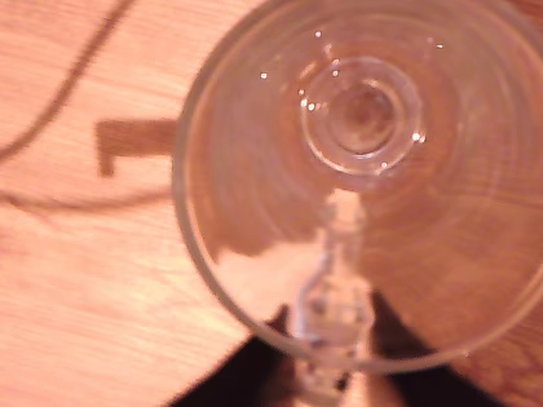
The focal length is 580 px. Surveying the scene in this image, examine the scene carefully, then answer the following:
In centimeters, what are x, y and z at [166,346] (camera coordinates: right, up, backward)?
(-4.0, -5.5, -22.7)

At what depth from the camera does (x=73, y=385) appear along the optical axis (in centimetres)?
23.6

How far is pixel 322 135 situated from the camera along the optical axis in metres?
0.200

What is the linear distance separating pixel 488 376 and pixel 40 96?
19.0 cm

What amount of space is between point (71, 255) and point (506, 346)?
6.43 inches

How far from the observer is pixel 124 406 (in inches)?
9.29

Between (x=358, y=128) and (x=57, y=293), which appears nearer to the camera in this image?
(x=358, y=128)

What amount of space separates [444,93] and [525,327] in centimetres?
9.0

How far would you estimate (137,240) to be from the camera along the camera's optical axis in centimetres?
21.8

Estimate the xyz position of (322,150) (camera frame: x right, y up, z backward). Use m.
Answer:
(0.018, 0.018, -0.201)

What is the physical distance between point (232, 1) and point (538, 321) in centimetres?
15.5

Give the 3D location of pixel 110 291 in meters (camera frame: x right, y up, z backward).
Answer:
(-0.060, -0.033, -0.224)

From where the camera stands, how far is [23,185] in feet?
0.718

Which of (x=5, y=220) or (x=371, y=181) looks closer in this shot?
(x=371, y=181)

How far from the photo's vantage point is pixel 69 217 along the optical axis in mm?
219

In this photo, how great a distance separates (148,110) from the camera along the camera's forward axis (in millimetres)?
206

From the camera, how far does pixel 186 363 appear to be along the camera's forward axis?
22.8 cm

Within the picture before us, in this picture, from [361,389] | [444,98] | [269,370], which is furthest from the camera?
[361,389]

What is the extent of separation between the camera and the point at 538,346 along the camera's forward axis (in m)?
0.209

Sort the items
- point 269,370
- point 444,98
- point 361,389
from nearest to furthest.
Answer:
point 269,370, point 444,98, point 361,389

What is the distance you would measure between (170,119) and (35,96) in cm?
4.7

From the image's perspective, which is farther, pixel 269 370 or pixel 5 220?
pixel 5 220

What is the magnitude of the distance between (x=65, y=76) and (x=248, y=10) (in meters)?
0.068
